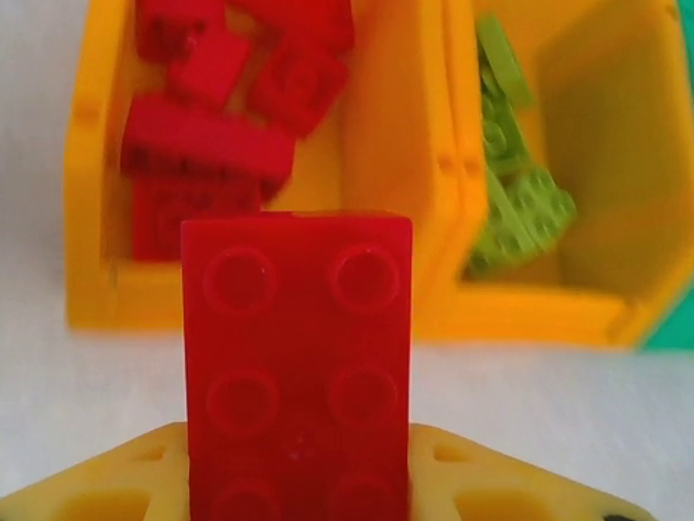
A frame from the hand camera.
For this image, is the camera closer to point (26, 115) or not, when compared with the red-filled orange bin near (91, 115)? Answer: No.
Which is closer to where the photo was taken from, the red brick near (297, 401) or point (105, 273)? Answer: red brick near (297, 401)
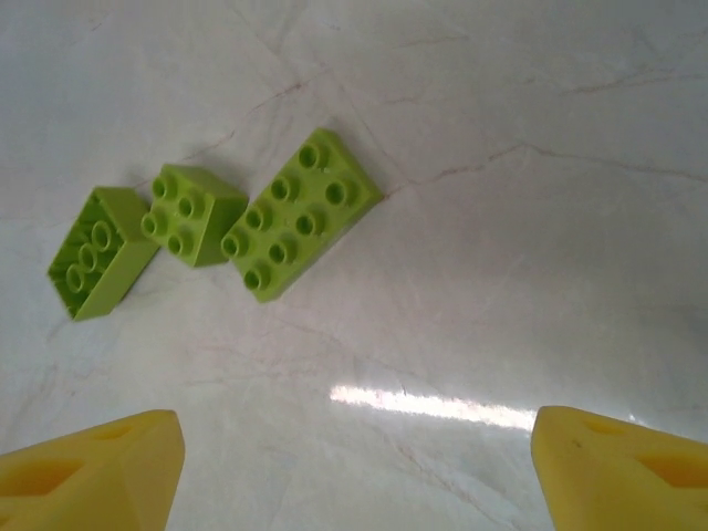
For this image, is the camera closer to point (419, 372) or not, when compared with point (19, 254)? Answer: Yes.
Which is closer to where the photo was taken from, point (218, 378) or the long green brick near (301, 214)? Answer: long green brick near (301, 214)
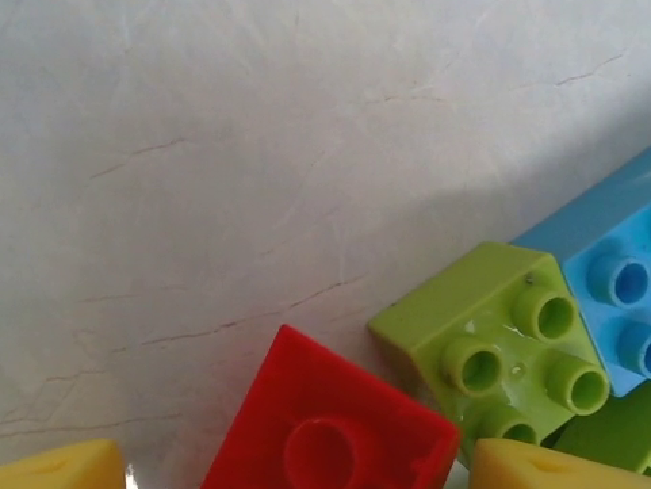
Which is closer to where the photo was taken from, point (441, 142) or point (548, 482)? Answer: point (548, 482)
